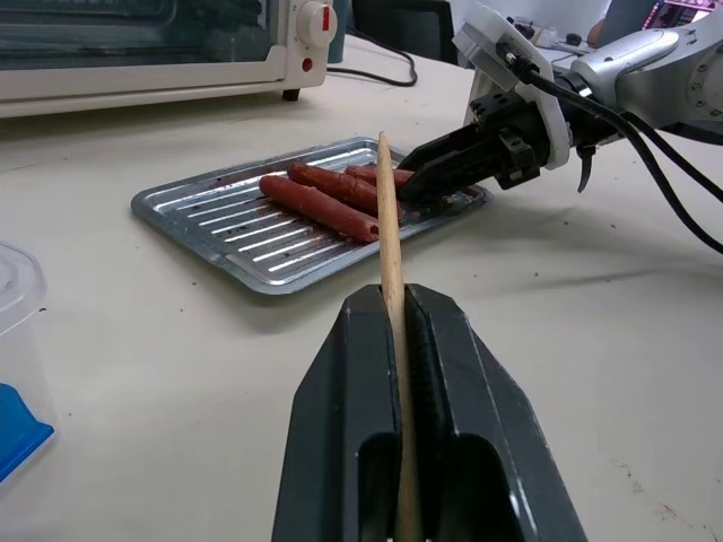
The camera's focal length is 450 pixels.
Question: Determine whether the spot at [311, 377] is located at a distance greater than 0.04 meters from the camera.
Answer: yes

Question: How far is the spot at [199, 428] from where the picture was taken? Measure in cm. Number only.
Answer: 14.6

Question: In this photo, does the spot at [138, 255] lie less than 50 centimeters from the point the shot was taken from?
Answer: yes

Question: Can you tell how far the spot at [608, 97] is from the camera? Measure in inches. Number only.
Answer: 11.8

